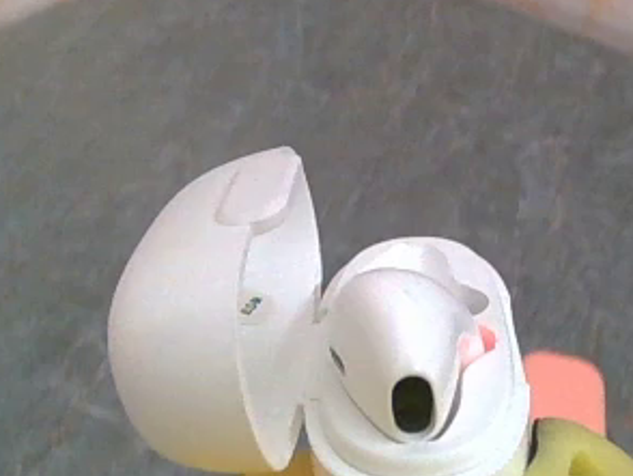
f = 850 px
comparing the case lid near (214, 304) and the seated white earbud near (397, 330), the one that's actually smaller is the seated white earbud.
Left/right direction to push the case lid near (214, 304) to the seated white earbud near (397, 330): right.
